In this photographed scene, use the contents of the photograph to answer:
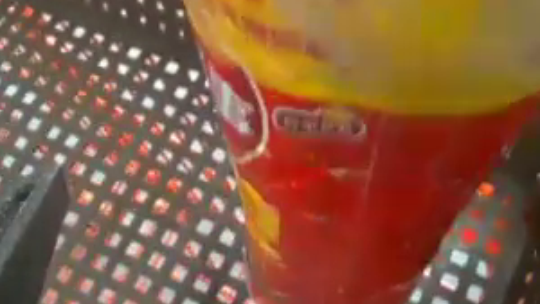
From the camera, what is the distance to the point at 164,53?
12.71 inches

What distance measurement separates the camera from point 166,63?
0.323 metres

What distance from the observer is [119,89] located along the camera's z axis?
318 millimetres

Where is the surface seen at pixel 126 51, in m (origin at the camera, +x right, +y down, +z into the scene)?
(-0.079, -0.055, 0.329)

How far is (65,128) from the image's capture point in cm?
30.8

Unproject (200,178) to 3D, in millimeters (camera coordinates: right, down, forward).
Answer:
(-35, 14, 292)

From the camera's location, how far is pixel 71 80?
32.1 cm

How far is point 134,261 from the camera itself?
0.891 ft

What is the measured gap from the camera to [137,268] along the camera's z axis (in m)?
0.270

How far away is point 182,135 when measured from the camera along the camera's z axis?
304 mm

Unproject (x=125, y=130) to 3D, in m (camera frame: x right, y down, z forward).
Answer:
(-0.076, -0.011, 0.307)

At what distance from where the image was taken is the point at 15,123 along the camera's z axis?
311mm
